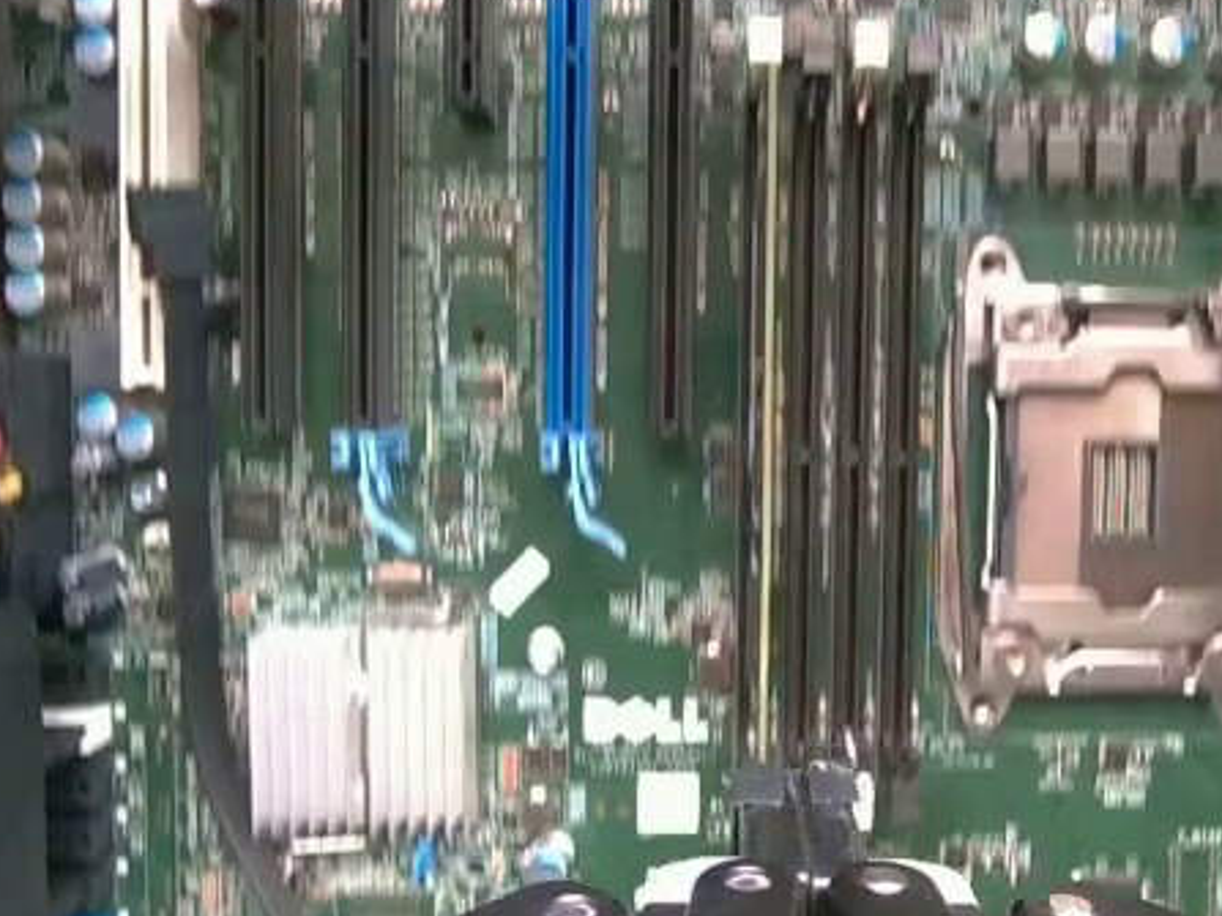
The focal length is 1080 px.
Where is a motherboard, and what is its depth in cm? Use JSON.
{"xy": [777, 214], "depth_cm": 22.3}
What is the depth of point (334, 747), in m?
0.217
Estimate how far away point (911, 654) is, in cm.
22.7
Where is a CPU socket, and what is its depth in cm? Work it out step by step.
Pixel: (1116, 419)
Opposite edges: (1115, 694), (1119, 289)
Apparent span = √((1119 - 1115)² + (694 - 289)²) = 405 px
Real span ≈ 8.5 cm
Depth = focal length · real span / apparent span = 1080 · 8.5 / 405 = 22.7 cm
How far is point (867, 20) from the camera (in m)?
0.224
